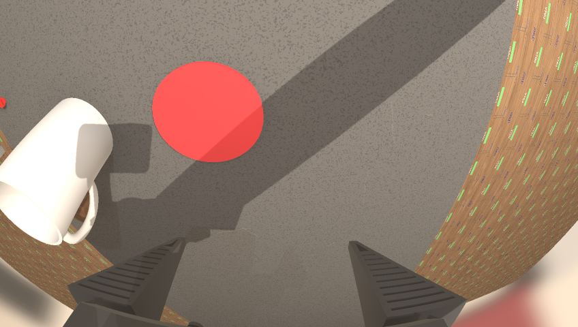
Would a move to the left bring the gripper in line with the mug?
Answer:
Yes.
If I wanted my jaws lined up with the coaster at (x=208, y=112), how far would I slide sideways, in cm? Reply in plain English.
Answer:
To be in line with the coaster, the fingertips should slide 4.9 cm to the left.
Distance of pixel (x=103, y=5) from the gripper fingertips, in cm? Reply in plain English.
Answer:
The distance separating pixel (x=103, y=5) from the fingertips is 19.8 cm.
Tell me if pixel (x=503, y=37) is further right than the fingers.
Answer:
Yes.
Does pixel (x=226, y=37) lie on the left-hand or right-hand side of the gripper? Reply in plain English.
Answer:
To reach pixel (x=226, y=37), the hand has to go left.
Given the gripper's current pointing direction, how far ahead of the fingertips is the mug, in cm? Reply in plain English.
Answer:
To be level with the mug, the gripper must still advance 1.4 cm.
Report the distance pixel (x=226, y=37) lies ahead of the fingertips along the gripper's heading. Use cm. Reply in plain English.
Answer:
The approach depth from the fingertips to pixel (x=226, y=37) is about 7.0 cm.
